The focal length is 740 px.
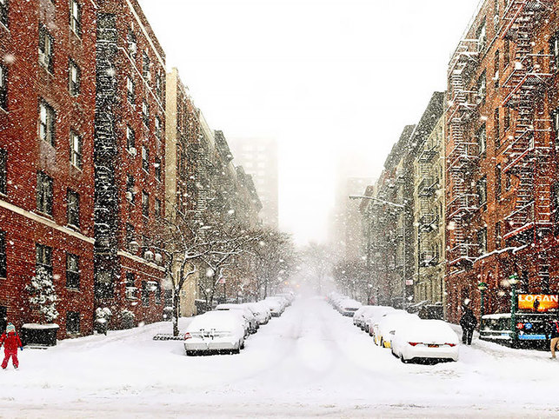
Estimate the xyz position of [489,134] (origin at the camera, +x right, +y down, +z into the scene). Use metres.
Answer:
(12.02, -4.32, 42.41)

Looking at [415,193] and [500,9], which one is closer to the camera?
[500,9]

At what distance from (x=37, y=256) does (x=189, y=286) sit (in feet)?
118

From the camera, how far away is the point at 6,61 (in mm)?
25958

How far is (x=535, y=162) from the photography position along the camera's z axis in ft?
101

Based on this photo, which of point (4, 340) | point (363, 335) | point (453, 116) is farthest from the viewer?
point (453, 116)

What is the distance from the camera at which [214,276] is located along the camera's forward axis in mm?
47083

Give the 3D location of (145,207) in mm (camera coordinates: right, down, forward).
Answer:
(-9059, -147, 50454)

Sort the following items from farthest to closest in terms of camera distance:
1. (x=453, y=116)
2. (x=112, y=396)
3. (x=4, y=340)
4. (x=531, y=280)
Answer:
1. (x=453, y=116)
2. (x=531, y=280)
3. (x=4, y=340)
4. (x=112, y=396)

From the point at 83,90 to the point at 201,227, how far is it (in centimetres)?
1423

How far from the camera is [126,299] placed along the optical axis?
44.0m

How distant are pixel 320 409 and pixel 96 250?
100ft

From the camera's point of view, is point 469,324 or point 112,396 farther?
point 469,324

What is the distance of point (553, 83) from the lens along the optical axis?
29.9m

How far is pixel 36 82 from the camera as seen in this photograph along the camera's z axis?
28.8m

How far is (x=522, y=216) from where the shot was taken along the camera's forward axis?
33.4 meters

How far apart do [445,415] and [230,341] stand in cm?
1372

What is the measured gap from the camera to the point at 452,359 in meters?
22.5

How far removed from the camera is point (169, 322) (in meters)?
54.8

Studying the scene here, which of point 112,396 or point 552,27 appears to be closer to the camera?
point 112,396

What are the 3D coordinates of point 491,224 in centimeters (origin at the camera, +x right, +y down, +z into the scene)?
(1215, 87, 4235)

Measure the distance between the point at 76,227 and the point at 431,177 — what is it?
117ft

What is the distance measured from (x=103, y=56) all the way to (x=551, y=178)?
25.1 metres
